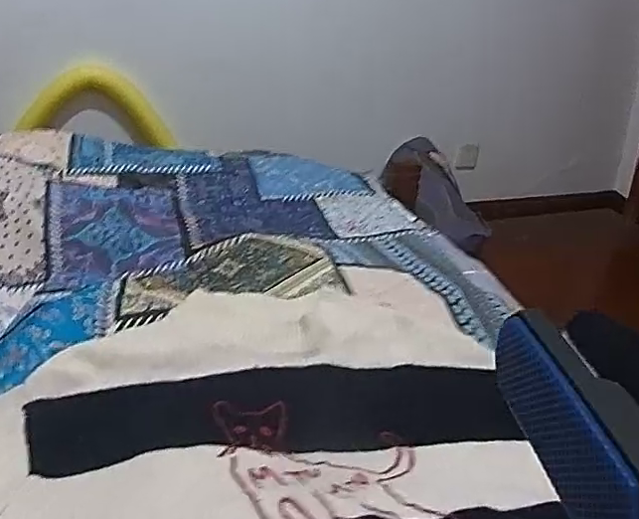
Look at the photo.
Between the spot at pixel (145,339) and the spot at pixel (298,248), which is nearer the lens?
spot at pixel (145,339)
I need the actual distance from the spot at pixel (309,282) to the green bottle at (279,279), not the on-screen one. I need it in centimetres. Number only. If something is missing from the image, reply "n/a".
n/a
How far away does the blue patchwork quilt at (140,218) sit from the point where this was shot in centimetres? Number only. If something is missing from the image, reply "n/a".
84.8
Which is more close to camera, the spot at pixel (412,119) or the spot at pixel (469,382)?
spot at pixel (469,382)
